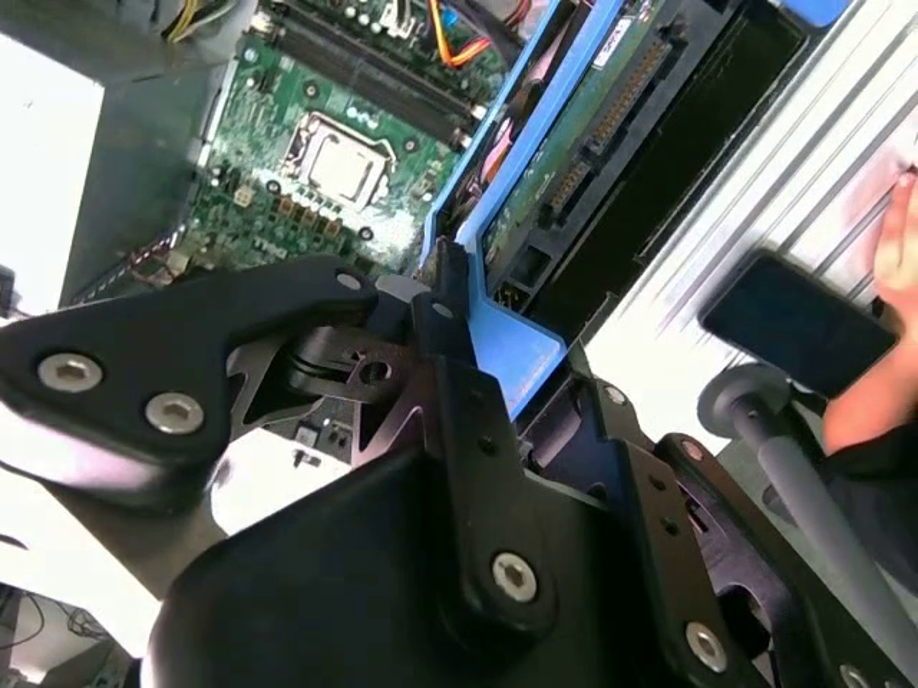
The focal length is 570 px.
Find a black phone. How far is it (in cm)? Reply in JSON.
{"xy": [772, 311], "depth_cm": 46.2}
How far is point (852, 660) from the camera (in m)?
0.080
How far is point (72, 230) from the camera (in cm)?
28.5
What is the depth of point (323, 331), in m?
0.101
